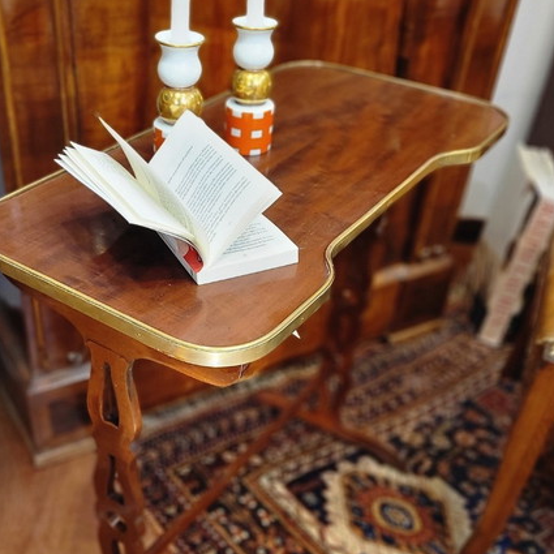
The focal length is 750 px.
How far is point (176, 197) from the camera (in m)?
1.012
